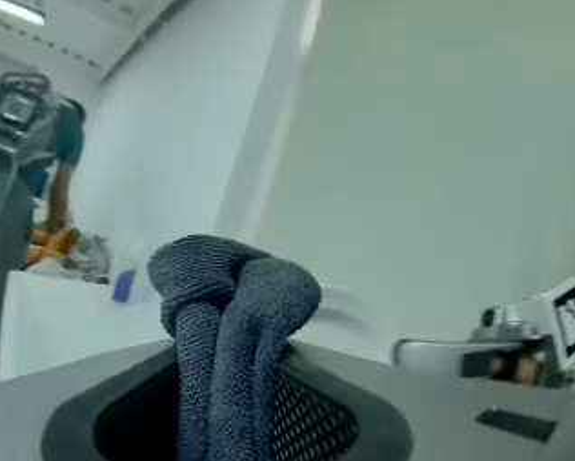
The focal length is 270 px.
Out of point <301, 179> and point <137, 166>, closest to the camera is point <301, 179>.
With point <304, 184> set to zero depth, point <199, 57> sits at 13.6 inches.
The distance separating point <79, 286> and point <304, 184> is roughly 31.7 inches.
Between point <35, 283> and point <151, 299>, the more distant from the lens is point <151, 299>.
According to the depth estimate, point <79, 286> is 27.6 inches from the camera.
